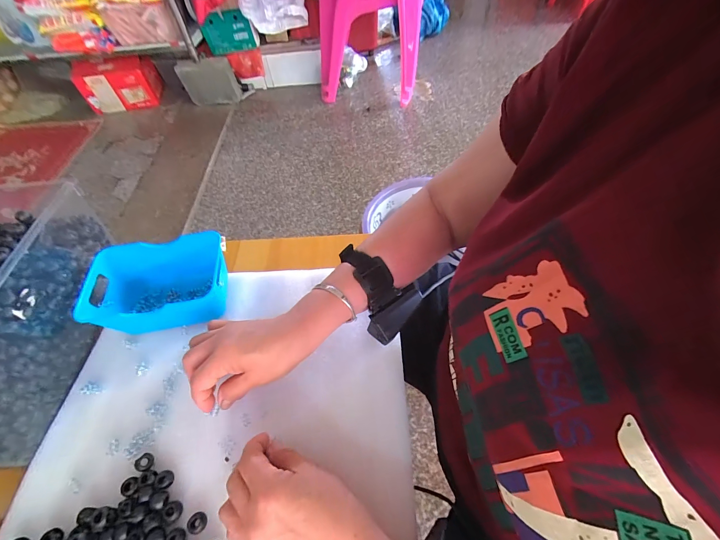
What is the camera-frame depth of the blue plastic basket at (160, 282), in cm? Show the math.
Edges: (75, 301), (228, 278)
Physical span across the line of sight ≈ 19.2 cm
Apparent span = √((228 − 75)² + (301 − 278)²) = 155 px
Focal length ≈ 320 px
Depth = focal length × physical span ÷ apparent span = 320 × 19.2 ÷ 155 = 39.6 cm
